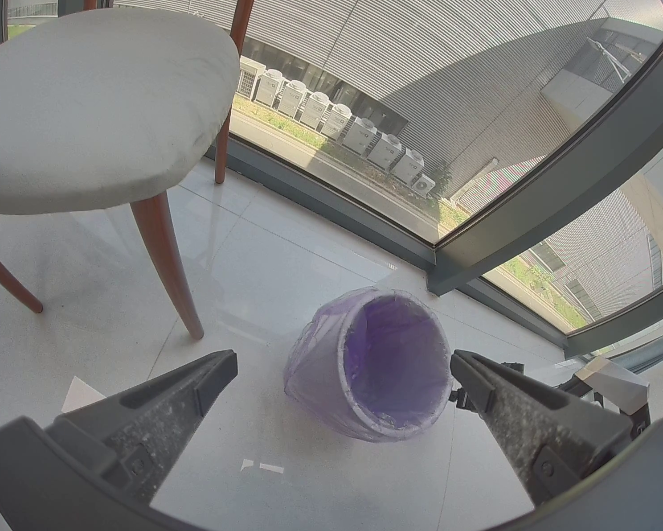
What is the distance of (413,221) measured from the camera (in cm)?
75.7

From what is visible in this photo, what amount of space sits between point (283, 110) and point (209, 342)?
0.60m

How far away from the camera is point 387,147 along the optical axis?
0.57 metres

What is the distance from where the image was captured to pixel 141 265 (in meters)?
0.43

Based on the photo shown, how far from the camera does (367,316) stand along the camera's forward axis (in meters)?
0.42

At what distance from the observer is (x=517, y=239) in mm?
491

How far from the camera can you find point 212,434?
36.1 cm

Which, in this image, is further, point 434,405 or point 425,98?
point 425,98

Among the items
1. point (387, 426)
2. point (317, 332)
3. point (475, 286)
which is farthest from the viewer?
point (475, 286)

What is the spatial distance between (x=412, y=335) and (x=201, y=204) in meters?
0.59

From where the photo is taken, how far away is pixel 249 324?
0.49m

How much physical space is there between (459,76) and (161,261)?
63.1 cm

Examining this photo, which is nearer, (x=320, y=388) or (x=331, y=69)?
(x=320, y=388)

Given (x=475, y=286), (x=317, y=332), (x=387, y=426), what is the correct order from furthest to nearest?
(x=475, y=286) > (x=317, y=332) > (x=387, y=426)

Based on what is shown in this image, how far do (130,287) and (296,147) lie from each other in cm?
56.4

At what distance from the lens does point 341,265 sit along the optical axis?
668 mm

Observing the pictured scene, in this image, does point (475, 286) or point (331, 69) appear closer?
point (331, 69)

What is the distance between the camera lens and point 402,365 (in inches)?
17.13

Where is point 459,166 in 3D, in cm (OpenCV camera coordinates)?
(35.4, -26.8, 55.3)

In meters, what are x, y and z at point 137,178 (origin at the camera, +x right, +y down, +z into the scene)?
(-0.096, -0.040, 0.088)

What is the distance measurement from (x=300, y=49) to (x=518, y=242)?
28.53 inches

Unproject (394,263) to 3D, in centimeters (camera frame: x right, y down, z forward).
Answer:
(21.4, -0.4, 77.0)

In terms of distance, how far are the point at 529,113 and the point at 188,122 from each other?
0.68 metres
